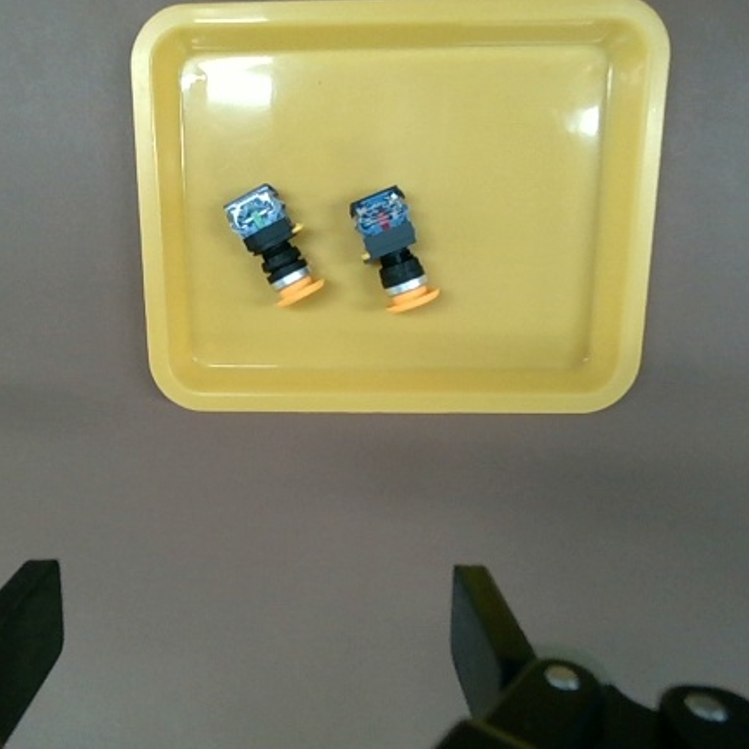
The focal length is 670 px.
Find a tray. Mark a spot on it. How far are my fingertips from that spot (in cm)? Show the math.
Where the fingertips would meet: at (263, 580), depth ≈ 16.4 cm
Tray: at (511, 146), depth ≈ 44.6 cm
Ahead = object depth - fingertip depth = 44.6 - 16.4 = 28.2 cm
Right of the fingertips ≈ 14.7 cm
Down from the fingertips ≈ -18.7 cm
Straight-line distance = √(ahead² + right² + down²) = √(28.2² + 14.7² + (-18.7)²) = 36.9 cm
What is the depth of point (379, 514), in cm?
50.6
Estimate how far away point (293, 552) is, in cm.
51.7
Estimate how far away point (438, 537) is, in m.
0.51
